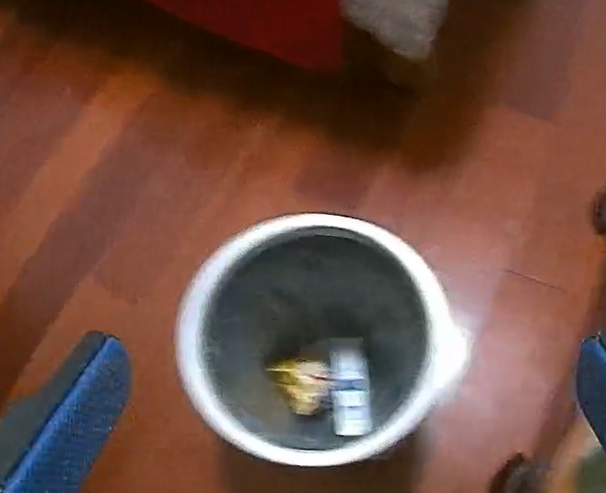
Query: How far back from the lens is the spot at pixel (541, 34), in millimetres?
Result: 1004 mm or so.
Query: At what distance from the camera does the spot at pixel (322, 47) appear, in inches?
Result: It's 34.4 in away.
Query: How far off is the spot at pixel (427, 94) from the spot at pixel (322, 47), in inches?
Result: It's about 8.7 in.
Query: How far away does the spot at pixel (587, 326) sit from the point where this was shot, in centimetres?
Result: Estimated at 74.0 cm.
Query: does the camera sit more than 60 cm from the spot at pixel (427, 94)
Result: Yes.
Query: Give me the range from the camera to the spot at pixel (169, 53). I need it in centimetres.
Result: About 110.8 cm.
